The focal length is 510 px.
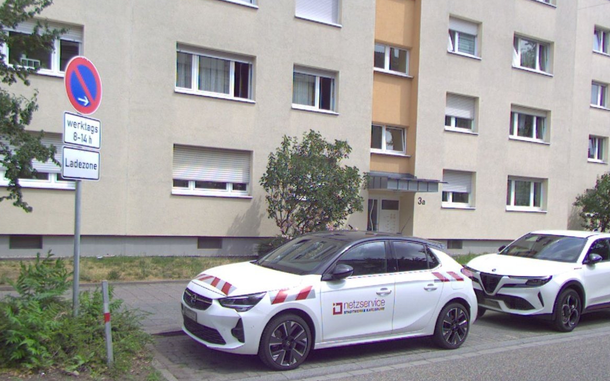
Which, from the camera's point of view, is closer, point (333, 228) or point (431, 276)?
point (431, 276)

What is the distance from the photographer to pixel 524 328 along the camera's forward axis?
26.8ft

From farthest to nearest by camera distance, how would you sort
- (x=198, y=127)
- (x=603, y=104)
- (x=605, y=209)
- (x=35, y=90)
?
(x=603, y=104) > (x=605, y=209) > (x=198, y=127) > (x=35, y=90)

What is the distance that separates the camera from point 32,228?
40.7ft

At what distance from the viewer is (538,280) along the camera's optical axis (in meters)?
8.11

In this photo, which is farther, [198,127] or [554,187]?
[554,187]

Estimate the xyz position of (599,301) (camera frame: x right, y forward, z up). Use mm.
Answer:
(5118, 9258, -1870)

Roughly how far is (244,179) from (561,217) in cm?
1521

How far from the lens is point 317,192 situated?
13.8m

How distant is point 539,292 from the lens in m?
8.13

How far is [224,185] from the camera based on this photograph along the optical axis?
1535cm

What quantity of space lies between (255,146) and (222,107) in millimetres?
1509

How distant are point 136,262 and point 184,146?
4.06m

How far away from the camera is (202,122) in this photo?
14.8 metres

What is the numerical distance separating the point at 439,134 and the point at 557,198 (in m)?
7.28

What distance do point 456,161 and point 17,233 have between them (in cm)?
1519

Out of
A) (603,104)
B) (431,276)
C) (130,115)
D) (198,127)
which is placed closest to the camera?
(431,276)

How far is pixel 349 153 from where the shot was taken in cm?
1746

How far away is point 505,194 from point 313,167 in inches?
376

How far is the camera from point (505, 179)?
22113 mm

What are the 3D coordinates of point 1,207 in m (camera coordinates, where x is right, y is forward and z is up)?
(-7.48, 12.07, -0.39)

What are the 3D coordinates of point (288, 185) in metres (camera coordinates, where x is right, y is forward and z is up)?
(-0.48, 14.60, 0.13)

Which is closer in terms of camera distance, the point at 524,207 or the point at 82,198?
the point at 82,198
